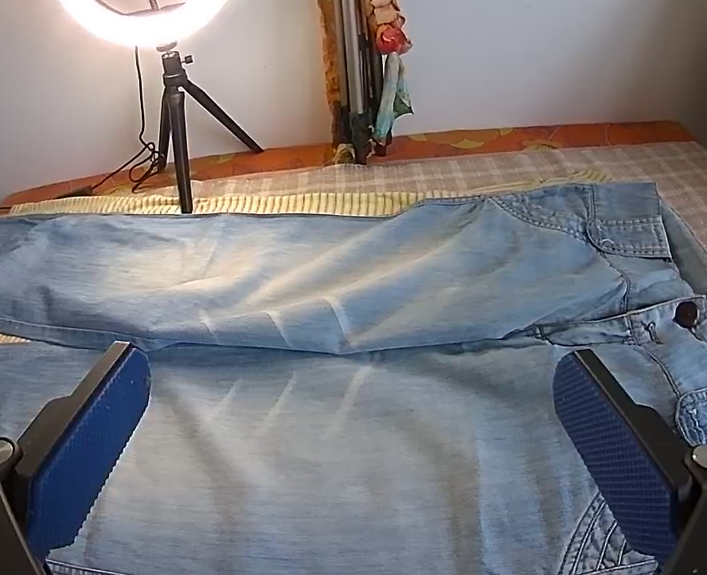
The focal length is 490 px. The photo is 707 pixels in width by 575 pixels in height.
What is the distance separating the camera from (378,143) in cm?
65.6

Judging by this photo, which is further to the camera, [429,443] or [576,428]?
[429,443]

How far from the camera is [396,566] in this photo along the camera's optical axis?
268mm

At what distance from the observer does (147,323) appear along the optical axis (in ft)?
1.417

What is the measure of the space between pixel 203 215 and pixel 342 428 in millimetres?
337

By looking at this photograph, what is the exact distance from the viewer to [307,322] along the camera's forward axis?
1.392 feet

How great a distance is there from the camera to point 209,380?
39.0 centimetres

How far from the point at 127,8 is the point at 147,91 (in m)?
0.137

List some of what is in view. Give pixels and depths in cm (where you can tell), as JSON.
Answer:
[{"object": "small tripod", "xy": [177, 106]}, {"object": "folded tripod", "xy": [353, 43], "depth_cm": 56.6}, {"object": "dark button", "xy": [685, 314], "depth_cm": 37.0}]

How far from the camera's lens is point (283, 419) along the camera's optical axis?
36.0cm

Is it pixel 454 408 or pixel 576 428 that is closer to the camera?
pixel 576 428

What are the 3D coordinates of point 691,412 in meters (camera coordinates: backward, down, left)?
(-0.294, 0.102, -0.247)

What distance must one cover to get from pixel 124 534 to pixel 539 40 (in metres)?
0.765

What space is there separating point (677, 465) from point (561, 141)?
2.288ft

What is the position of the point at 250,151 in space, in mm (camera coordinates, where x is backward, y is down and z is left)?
(-732, -208, 160)

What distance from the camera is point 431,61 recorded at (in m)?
0.648

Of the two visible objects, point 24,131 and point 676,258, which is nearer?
point 676,258

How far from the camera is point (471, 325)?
0.392 m
